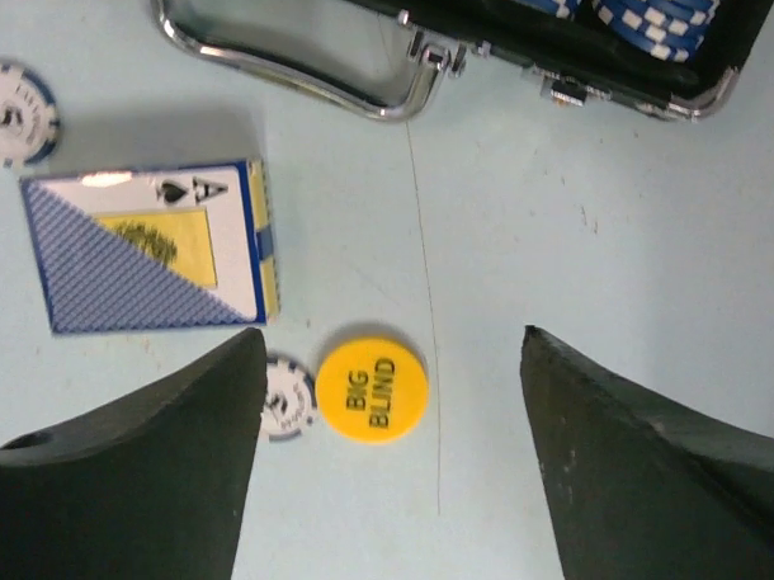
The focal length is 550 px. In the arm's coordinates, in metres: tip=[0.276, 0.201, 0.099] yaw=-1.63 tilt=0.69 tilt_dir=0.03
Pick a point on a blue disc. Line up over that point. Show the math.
Blue disc: pixel (650, 1)
Where the gripper would land: (409, 277)
Error right in the picture ≈ 0.077 m
Error up in the picture ≈ 0.098 m
Picture right, in the arm's axes = (cos(yaw), sin(yaw)) = (cos(-1.63), sin(-1.63)) = (-0.059, -0.998)
Picture up, in the arm's axes = (-sin(yaw), cos(yaw)) = (0.998, -0.059)
Move = error right * picture right + error up * picture up = 0.077 * (-0.059, -0.998) + 0.098 * (0.998, -0.059) = (0.093, -0.083) m
Goal = tip + move = (0.276, 0.201) + (0.093, -0.083) = (0.369, 0.118) m
Length of the move = sqrt(0.093^2 + (-0.083)^2) = 0.125 m
Already lined up (within 0.02 m)? 0.125 >= 0.02, so no
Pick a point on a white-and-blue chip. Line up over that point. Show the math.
White-and-blue chip: pixel (8, 109)
Where the gripper would land: (409, 277)
Error right in the picture ≈ -0.162 m
Error up in the picture ≈ 0.071 m
Picture right, in the arm's axes = (cos(yaw), sin(yaw)) = (cos(-1.63), sin(-1.63)) = (-0.059, -0.998)
Picture up, in the arm's axes = (-sin(yaw), cos(yaw)) = (0.998, -0.059)
Move = error right * picture right + error up * picture up = -0.162 * (-0.059, -0.998) + 0.071 * (0.998, -0.059) = (0.080, 0.157) m
Goal = tip + move = (0.276, 0.201) + (0.080, 0.157) = (0.356, 0.358) m
Length of the move = sqrt(0.080^2 + 0.157^2) = 0.176 m
Already lined up (within 0.02 m)? 0.176 >= 0.02, so no
